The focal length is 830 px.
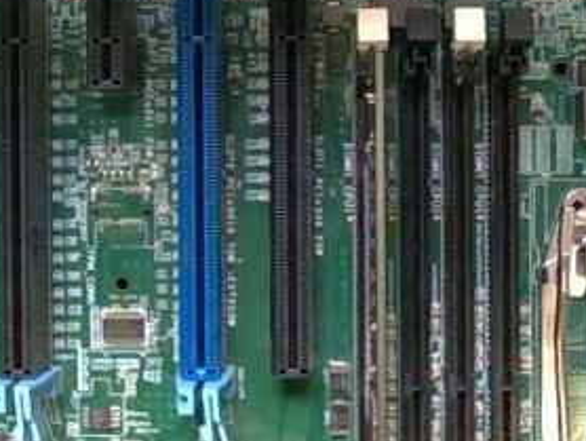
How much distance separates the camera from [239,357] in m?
0.196

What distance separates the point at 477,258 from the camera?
0.631ft

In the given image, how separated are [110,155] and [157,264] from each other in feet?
0.091

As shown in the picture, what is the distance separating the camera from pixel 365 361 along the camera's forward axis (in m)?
0.194

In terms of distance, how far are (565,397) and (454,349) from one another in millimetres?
28

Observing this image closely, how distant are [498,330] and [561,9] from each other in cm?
7.6

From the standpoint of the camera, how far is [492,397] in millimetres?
193

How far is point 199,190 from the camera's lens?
0.187 m

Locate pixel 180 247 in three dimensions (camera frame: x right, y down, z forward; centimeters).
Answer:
(-2.5, 0.6, 18.9)

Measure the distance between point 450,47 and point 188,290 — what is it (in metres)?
0.081

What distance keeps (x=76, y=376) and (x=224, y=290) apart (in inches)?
1.59

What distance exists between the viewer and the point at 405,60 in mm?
178

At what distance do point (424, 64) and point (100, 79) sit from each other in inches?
2.82

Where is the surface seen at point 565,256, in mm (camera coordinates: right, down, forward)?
(63, 8, 191)

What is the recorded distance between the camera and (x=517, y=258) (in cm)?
19.2

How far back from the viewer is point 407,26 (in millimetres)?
174

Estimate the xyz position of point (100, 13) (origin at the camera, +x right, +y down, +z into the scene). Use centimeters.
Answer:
(-4.3, -4.6, 18.2)

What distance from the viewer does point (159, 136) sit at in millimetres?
194
